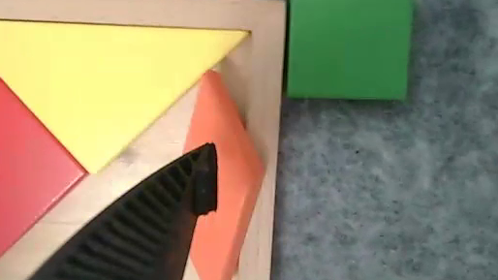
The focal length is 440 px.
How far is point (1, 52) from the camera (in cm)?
15.1
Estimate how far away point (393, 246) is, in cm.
14.9
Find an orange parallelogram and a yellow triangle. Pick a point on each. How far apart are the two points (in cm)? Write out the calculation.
Orange parallelogram: at (232, 176), depth ≈ 13.8 cm
Yellow triangle: at (92, 78), depth ≈ 14.7 cm
Offset across the image ≈ 5.6 cm
Depth offset = 14.7 - 13.8 = 0.9 cm
Distance = √(offset across the image² + depth offset²) = √(5.6² + 0.9²) = 5.7 cm
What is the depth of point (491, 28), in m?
0.14
